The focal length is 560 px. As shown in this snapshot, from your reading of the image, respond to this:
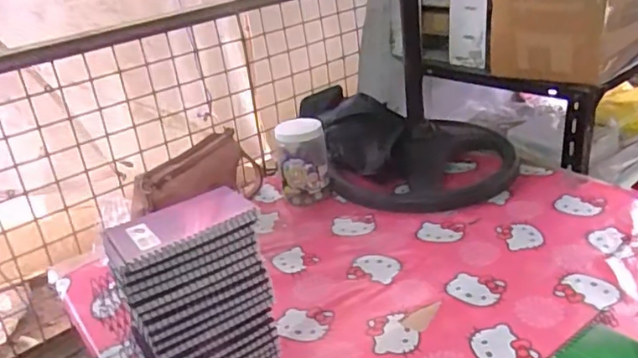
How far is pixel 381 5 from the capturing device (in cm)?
135.4

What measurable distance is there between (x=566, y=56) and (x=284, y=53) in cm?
57.9

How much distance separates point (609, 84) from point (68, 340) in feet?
3.837

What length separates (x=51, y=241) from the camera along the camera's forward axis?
102.6 cm

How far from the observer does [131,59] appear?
102.7 centimetres

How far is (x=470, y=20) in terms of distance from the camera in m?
1.218

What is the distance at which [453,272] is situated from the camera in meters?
0.884

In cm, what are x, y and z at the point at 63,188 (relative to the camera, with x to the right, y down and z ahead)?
(-47.3, 1.7, 102.2)

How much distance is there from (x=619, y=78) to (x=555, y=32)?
175 mm

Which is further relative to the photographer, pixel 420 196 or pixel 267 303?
pixel 420 196

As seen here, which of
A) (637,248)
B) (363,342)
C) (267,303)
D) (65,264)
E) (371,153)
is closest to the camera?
(267,303)

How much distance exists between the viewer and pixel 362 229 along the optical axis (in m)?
1.034

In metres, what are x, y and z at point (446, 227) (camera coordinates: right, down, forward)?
(0.225, 0.085, 1.001)

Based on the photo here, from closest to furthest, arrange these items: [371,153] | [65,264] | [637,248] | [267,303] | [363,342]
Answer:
[267,303], [363,342], [637,248], [65,264], [371,153]

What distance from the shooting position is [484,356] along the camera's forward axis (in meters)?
0.724

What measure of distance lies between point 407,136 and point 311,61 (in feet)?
1.019

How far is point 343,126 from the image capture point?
120.0cm

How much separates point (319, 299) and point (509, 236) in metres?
0.339

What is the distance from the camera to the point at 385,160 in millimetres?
1138

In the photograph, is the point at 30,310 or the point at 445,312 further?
the point at 30,310

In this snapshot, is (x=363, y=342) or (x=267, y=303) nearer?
(x=267, y=303)

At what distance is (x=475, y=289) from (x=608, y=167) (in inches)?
21.37

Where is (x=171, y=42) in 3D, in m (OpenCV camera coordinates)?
(-0.285, -0.264, 1.063)
